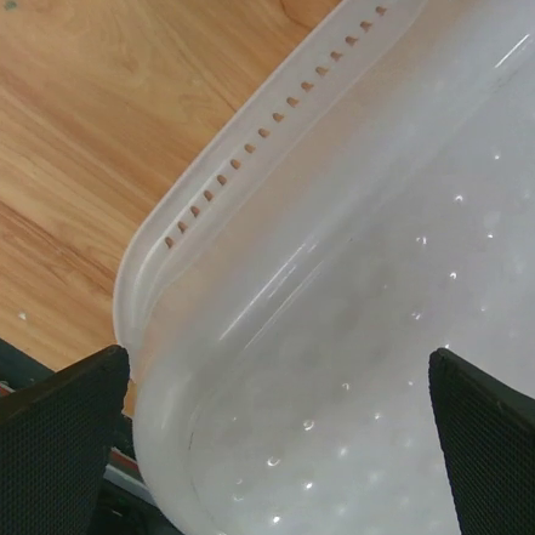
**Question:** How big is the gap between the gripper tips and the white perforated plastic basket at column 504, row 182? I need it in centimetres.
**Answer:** Close to 9.7 centimetres.

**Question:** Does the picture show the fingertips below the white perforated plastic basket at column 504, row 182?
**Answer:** Yes.

